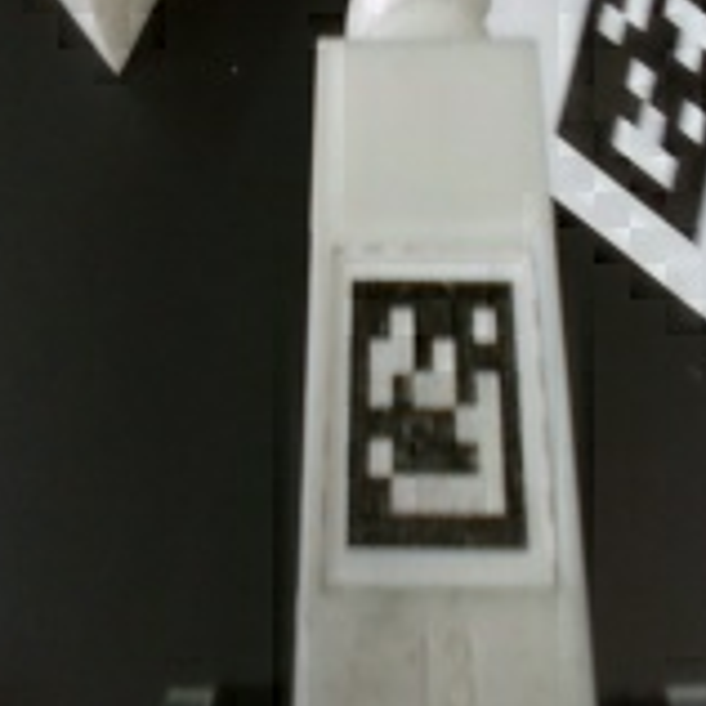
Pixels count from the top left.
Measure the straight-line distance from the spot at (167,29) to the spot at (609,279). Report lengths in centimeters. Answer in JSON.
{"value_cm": 13.8}

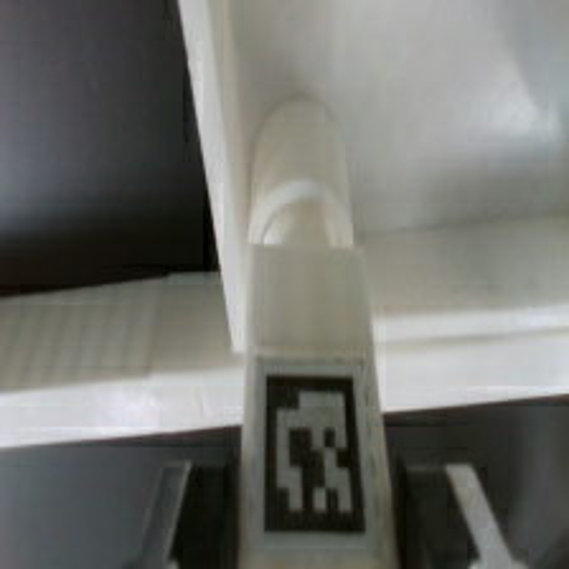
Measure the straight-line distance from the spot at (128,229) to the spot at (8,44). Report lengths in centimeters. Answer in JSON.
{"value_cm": 5.2}

